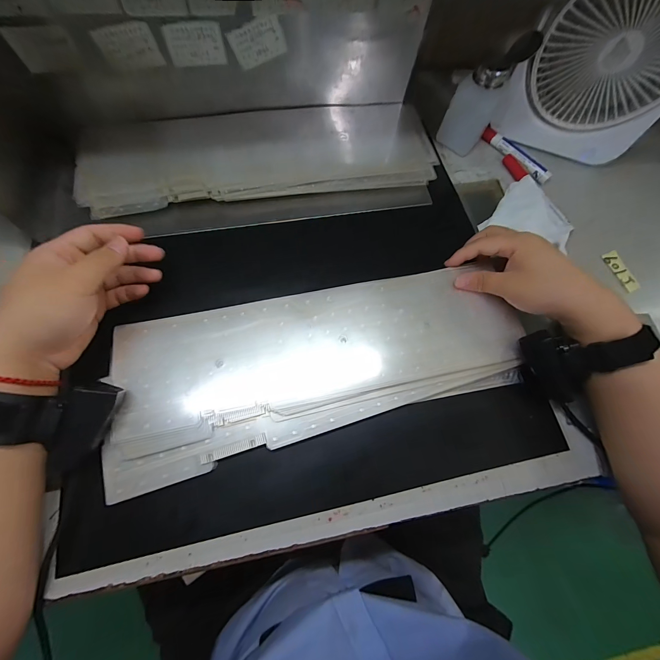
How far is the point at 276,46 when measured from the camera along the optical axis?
35.1 cm

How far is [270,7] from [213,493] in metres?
0.490

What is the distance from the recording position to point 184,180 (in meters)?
0.368

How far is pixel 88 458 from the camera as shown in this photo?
255mm

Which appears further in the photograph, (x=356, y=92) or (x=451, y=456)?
(x=356, y=92)

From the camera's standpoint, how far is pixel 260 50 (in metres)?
0.350

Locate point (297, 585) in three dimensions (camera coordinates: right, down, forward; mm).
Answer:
(-41, 325, 383)

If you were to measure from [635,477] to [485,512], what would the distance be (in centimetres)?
40.7

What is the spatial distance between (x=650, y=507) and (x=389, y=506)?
0.776 feet

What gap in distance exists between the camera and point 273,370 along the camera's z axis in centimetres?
29.2

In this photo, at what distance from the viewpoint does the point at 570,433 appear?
1.032 ft

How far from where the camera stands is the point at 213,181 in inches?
14.48

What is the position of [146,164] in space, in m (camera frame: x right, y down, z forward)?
(-0.229, -0.207, 0.377)

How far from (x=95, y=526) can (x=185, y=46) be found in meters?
0.489

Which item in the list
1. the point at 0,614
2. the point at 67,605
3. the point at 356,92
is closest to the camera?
the point at 0,614

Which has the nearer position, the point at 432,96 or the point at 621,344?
the point at 621,344

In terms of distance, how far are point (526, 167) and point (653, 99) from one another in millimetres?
136

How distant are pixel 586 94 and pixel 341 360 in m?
0.462

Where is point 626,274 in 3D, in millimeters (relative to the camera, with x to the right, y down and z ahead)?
(380, -71, 386)

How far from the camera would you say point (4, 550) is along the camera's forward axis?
0.223 meters

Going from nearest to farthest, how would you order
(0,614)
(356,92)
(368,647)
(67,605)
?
(0,614) < (368,647) < (356,92) < (67,605)

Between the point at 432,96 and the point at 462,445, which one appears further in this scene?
the point at 432,96

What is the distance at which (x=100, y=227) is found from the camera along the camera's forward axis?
0.892ft
